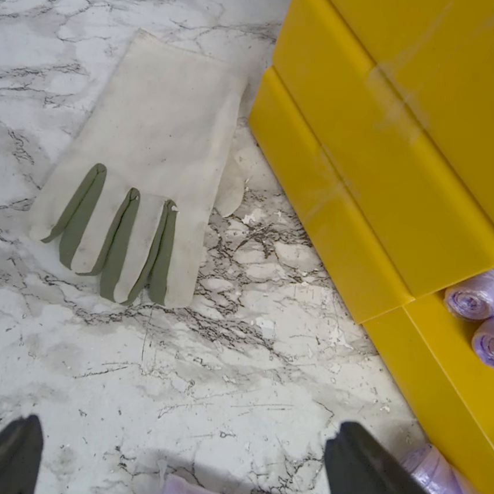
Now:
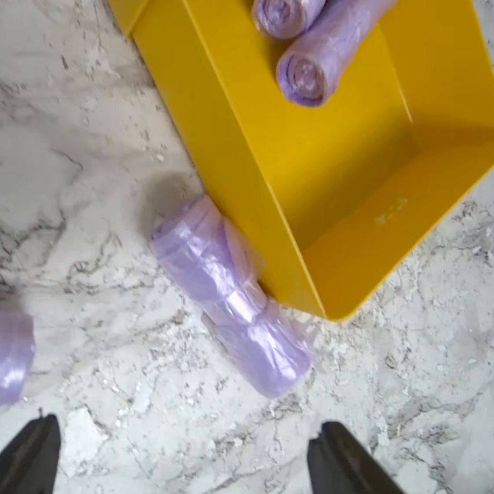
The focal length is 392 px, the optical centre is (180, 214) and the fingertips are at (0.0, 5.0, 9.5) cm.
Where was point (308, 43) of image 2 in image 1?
out of view
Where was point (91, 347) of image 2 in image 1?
out of view
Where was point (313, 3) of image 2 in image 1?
out of view
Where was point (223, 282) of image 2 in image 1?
out of view
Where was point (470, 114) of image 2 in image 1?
out of view
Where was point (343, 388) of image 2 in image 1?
out of view
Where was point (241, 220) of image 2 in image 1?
[467, 470]
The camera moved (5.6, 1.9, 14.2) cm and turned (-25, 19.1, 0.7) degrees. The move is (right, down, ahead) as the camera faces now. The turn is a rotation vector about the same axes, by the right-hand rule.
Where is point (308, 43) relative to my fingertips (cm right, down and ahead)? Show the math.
Match in image 1: out of view, so can't triangulate
Depth ≈ 21.0 cm
Right of the camera ≈ 6.9 cm
Down from the camera ≈ -8.6 cm
From the fingertips = (right, down, depth) − fingertips = (6.9, -8.6, 21.0) − (0.0, 5.0, 9.5) = (6.9, -13.6, 11.5) cm
Would closing now pinch that exact spot? no
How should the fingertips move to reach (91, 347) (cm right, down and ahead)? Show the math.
Match in image 1: out of view, so can't triangulate
Depth ≈ 19.7 cm
Right of the camera ≈ -4.5 cm
Down from the camera ≈ 6.3 cm
From the fingertips = (right, down, depth) − fingertips = (-4.5, 6.3, 19.7) − (0.0, 5.0, 9.5) = (-4.5, 1.3, 10.2) cm
Would closing now pinch that exact spot? no
